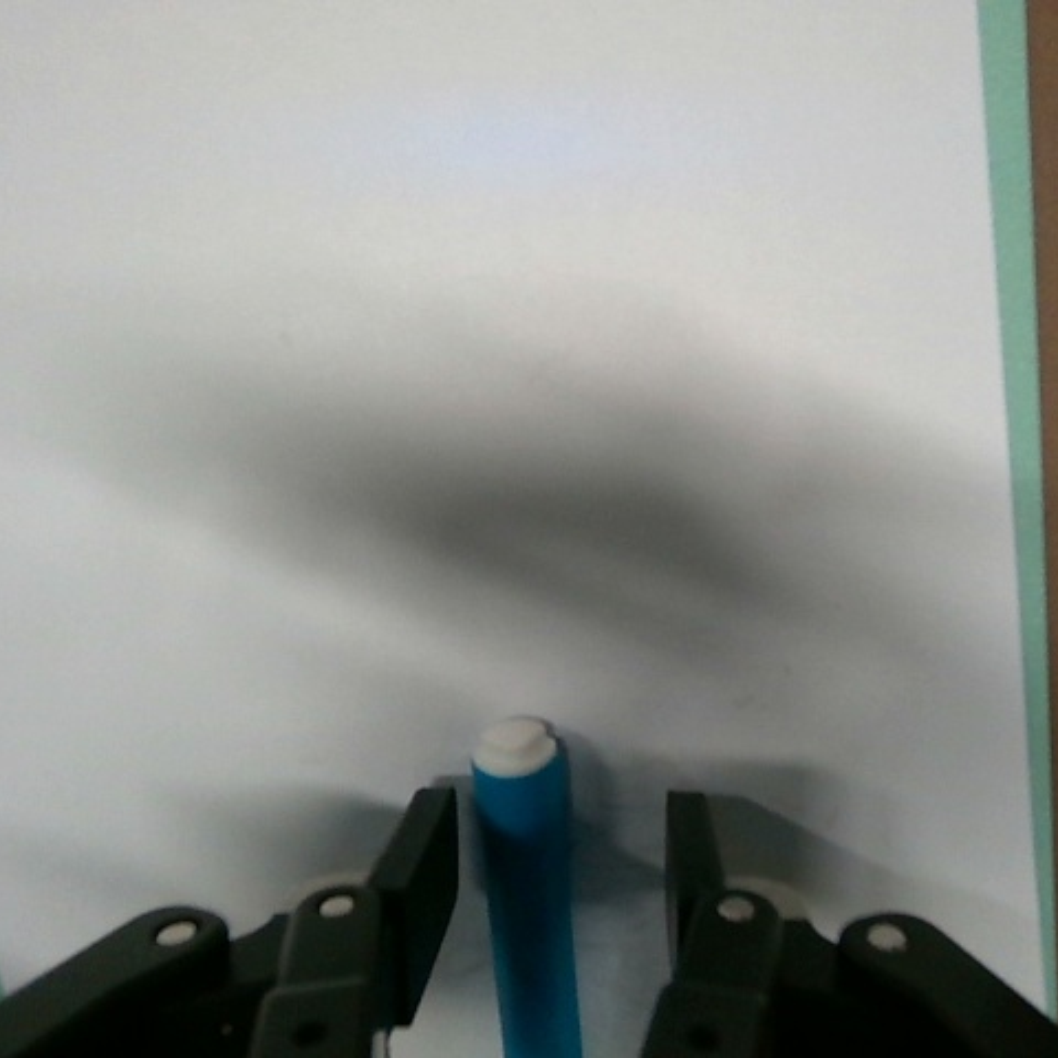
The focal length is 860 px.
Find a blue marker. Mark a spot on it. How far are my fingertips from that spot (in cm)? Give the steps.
Where the fingertips would meet: pixel (566, 843), depth ≈ 16.4 cm
Blue marker: pixel (525, 882), depth ≈ 15.4 cm
Ahead = object depth - fingertip depth = 15.4 - 16.4 = -1.0 cm
Right of the fingertips ≈ -0.7 cm
Down from the fingertips ≈ 0.3 cm
Distance = √(ahead² + right² + down²) = √((-1.0)² + (-0.7)² + 0.3²) = 1.3 cm
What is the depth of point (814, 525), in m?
0.156
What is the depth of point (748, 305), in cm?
14.9
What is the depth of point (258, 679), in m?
0.163
